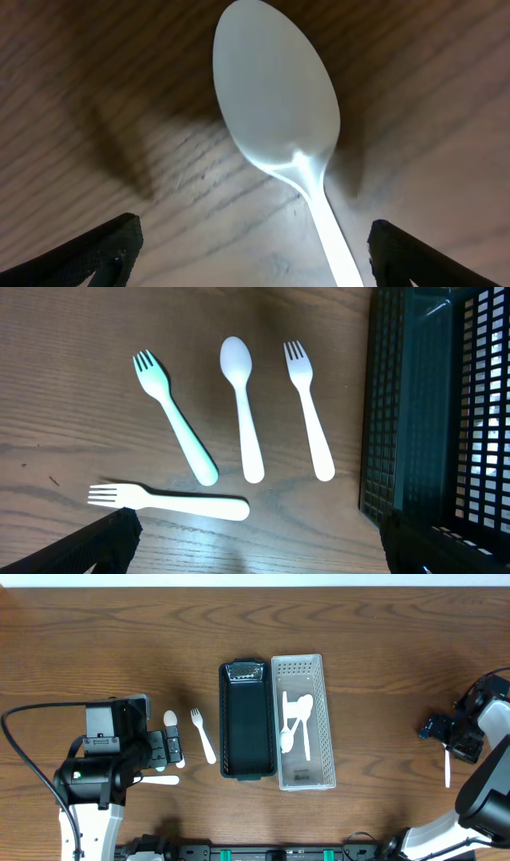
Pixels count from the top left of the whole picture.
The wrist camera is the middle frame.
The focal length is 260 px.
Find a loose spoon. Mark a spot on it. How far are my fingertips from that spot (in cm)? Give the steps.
Where the fingertips would meet: at (254, 522), depth ~ 9.5 cm
Loose spoon: at (241, 407), depth ~ 28.2 cm
Forward = object depth - fingertip depth = 28.2 - 9.5 = 18.7 cm
Right of the fingertips ~ -1.5 cm
Down from the fingertips ~ -6.0 cm
Straight-line distance = sqrt(forward**2 + right**2 + down**2) = sqrt(18.7**2 + (-1.5)**2 + (-6.0)**2) = 19.7 cm
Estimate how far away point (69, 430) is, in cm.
26.6
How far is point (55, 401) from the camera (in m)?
0.265
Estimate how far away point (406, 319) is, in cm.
22.7
